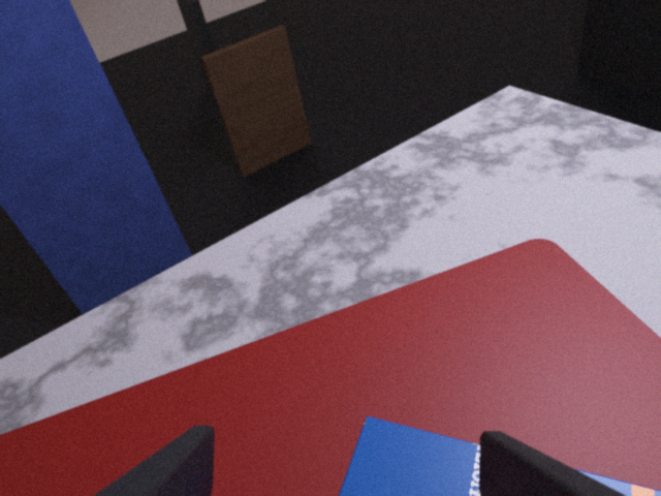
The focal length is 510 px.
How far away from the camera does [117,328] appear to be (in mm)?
378

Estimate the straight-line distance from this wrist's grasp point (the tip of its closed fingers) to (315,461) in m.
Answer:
0.155

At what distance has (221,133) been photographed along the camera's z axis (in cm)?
270.5

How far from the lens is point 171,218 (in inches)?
66.45

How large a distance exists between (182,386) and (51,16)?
1272 mm

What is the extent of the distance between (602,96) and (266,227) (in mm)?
2358

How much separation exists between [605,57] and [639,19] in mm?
222

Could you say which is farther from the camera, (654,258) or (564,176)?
(564,176)

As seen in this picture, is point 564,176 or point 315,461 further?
point 564,176

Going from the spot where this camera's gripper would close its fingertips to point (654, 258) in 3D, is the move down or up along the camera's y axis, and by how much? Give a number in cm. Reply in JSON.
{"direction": "up", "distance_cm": 4.8}

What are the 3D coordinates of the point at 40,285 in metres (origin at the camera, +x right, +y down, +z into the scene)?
(-1.134, 0.148, 1.985)

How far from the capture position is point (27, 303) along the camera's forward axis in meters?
1.918

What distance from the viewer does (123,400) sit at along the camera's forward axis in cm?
32.7

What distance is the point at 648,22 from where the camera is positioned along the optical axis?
2101 mm

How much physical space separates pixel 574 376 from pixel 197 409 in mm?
221

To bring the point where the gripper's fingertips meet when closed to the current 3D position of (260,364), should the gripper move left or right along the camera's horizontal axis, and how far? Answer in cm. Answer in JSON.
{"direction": "left", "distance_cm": 5.0}

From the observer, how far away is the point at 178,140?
2742 mm

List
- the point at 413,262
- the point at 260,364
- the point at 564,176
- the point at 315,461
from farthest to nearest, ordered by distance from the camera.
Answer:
the point at 564,176, the point at 413,262, the point at 260,364, the point at 315,461

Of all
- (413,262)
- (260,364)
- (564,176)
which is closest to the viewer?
(260,364)

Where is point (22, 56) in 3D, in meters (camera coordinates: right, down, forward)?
(-0.759, -0.472, 1.248)

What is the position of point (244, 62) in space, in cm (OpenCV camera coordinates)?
(-35.1, -75.5, 206.5)

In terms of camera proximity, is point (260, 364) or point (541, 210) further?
point (541, 210)

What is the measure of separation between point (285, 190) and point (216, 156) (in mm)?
548

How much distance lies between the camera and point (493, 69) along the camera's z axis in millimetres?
2701

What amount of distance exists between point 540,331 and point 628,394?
0.186ft

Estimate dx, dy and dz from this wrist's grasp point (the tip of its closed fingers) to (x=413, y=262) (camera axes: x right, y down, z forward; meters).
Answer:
(0.057, -0.044, 0.243)

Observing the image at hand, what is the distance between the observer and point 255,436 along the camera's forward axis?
0.291 meters
